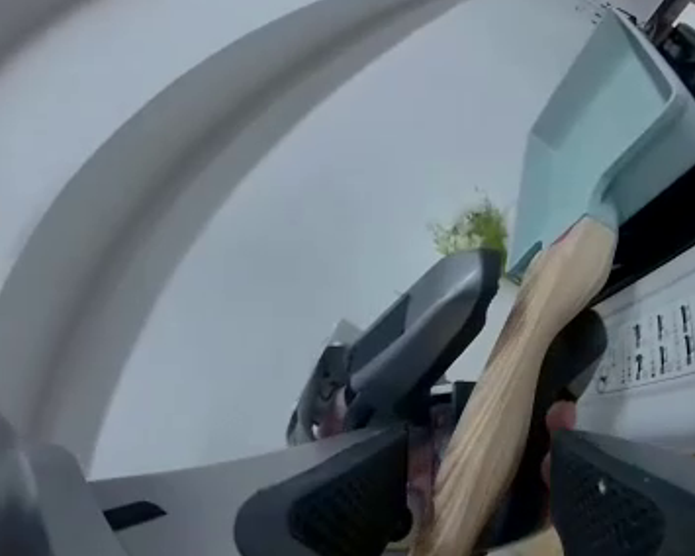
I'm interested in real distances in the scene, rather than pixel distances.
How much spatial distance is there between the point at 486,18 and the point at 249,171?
1.36 metres

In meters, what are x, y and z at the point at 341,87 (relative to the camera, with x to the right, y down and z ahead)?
(-0.044, -0.487, 0.725)

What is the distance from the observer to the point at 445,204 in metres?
0.55

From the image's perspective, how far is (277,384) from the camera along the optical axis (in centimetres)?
42.9

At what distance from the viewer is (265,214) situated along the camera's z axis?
21.75 inches

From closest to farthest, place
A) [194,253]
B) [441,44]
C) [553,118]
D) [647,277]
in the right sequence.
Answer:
[647,277]
[553,118]
[194,253]
[441,44]

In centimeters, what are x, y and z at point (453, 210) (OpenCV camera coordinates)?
(19.7, -13.4, 54.4)

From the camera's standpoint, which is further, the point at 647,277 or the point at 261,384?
the point at 261,384

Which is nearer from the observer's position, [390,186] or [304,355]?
[304,355]

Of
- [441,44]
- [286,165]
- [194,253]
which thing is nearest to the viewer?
[194,253]

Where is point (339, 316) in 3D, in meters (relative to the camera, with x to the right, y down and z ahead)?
(-0.013, 0.058, 0.466)

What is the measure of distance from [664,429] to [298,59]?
0.98 meters

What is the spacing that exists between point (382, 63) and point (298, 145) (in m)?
0.43

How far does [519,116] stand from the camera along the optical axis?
693 mm

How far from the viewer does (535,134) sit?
0.25m

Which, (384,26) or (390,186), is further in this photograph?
(384,26)

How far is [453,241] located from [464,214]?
0.171ft

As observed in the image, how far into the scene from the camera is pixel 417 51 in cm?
83.3

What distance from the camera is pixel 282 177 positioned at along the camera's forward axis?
0.59 meters

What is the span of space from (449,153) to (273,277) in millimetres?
450

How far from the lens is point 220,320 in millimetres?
474

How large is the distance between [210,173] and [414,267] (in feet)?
1.45

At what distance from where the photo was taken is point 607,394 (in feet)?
0.34
